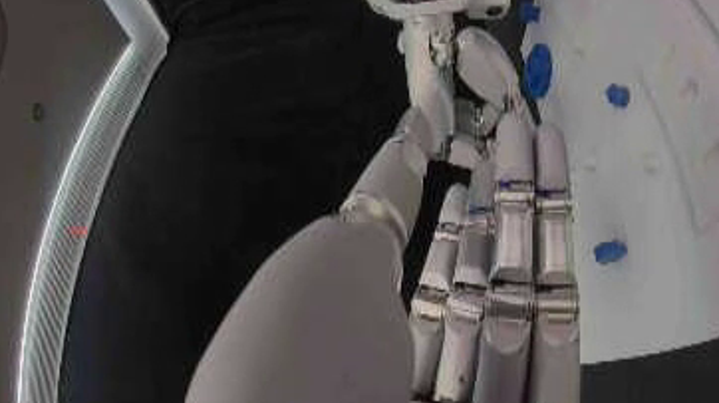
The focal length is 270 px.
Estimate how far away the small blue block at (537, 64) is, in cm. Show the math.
Physical size ≈ 5.7 cm
Edges: (537, 44), (537, 98)
Apparent size = 98 − 44 = 54 px
Distance = focal length × physical size ÷ apparent size = 270 × 5.7 ÷ 54 = 28.5 cm
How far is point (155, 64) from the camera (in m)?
1.058
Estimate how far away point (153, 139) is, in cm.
91.8
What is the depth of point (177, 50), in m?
1.107
